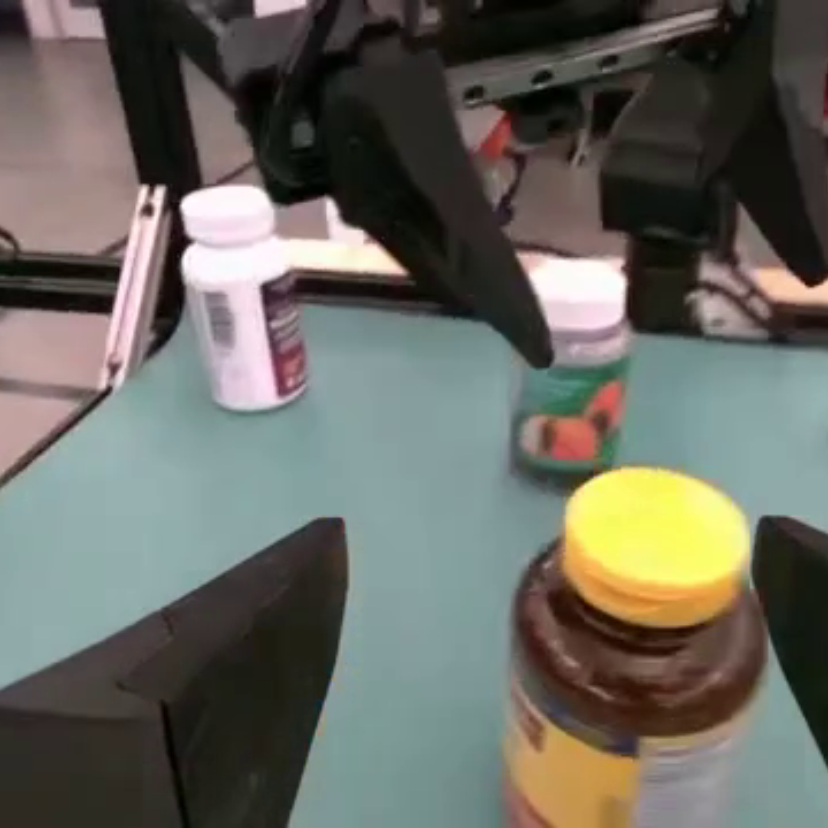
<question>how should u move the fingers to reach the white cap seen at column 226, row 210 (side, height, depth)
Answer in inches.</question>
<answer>left: 6.0 inches, up: 0.7 inches and forward: 13.4 inches</answer>
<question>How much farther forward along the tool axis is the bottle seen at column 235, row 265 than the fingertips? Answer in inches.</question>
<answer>approximately 13.2 inches</answer>
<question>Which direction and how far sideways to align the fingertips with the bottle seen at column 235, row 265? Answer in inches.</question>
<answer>left: 5.9 inches</answer>
